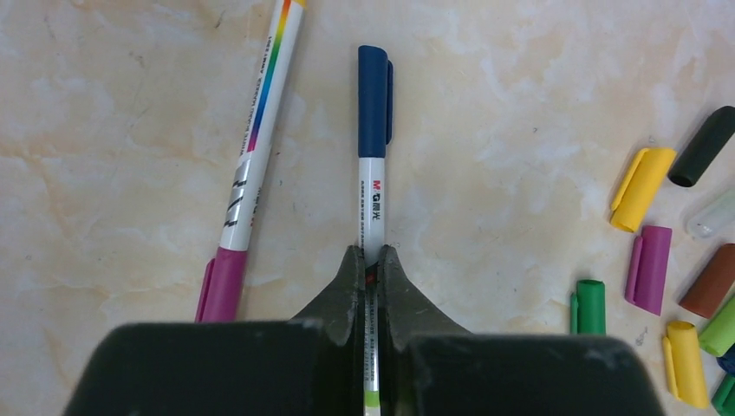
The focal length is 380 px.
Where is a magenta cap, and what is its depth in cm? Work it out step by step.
Position in the image: (652, 246)
Opposite edges: (642, 308), (654, 226)
Size in the image = √((654 - 642)² + (308 - 226)²) = 83 px
True size ≈ 3.9 cm
Depth = focal length × true size / size in the image = 380 × 3.9 / 83 = 17.9 cm
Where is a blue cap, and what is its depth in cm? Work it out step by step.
Position in the image: (374, 64)
Opposite edges: (375, 47), (375, 157)
Size in the image = 157 - 47 = 110 px
True size ≈ 4.1 cm
Depth = focal length × true size / size in the image = 380 × 4.1 / 110 = 14.2 cm
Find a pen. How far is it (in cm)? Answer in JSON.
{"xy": [217, 298], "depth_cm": 13.4}
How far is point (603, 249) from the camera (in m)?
0.178
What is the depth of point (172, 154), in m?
0.138
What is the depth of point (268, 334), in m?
0.034
